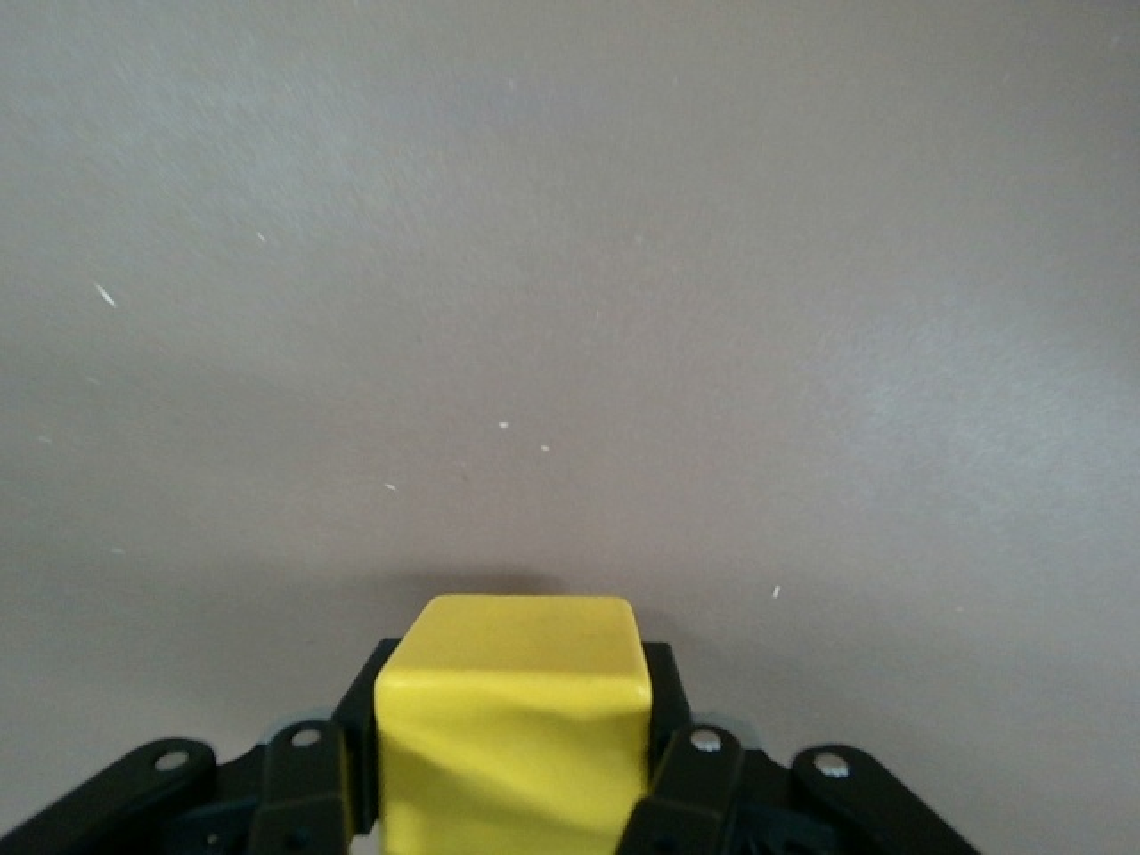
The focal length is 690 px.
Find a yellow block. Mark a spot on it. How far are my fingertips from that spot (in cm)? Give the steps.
Where the fingertips would meet: pixel (529, 681), depth ≈ 16.4 cm
Yellow block: pixel (512, 699), depth ≈ 12.2 cm
Forward = object depth − fingertip depth = 12.2 − 16.4 = -4.2 cm
Right of the fingertips ≈ 0.0 cm
Down from the fingertips ≈ -1.2 cm
Distance = √(forward² + right² + down²) = √((-4.2)² + 0.0² + (-1.2)²) = 4.4 cm
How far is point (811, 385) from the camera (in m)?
0.194
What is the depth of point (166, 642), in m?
0.188
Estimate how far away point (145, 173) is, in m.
0.180
